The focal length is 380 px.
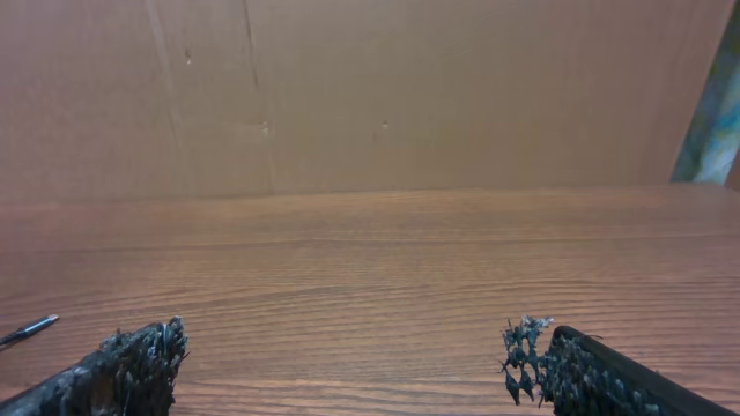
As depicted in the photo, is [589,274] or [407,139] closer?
[589,274]

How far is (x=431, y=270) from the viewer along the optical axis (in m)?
0.43

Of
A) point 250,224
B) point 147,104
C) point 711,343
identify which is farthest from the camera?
point 147,104

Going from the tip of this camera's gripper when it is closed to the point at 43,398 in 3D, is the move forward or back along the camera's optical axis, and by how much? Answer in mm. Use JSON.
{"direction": "back", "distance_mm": 37}

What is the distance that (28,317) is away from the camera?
0.39 metres

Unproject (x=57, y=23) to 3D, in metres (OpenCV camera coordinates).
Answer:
(-0.450, -0.265, 0.541)

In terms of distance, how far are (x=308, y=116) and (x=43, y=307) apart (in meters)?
0.41

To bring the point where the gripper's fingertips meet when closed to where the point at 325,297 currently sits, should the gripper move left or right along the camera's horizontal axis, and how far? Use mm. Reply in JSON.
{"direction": "left", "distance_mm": 43}

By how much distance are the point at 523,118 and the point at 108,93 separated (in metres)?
0.65

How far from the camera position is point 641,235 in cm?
47.3

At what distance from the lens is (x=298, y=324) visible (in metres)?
0.36

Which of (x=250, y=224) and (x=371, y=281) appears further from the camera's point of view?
(x=250, y=224)

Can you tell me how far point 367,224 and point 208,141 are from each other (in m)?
0.30

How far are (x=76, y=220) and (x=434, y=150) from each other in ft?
1.91

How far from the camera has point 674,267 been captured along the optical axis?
0.41 meters

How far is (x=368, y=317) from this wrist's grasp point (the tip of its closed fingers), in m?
0.28

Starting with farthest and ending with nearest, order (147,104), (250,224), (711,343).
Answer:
(147,104)
(250,224)
(711,343)

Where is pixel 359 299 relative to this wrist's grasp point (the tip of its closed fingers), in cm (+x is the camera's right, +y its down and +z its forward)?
(-0.8, 6.2, 29.3)

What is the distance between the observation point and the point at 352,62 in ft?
1.82

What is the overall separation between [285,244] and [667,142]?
0.61 meters

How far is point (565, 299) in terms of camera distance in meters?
0.37

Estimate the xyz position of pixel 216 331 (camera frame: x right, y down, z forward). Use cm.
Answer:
(-14.3, 11.9, 35.6)

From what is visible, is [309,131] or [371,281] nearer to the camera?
[371,281]

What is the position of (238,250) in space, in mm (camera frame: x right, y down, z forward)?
(-166, 57, 484)

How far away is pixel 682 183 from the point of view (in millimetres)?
612

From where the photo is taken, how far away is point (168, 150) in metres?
0.62

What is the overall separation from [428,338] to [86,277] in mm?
407
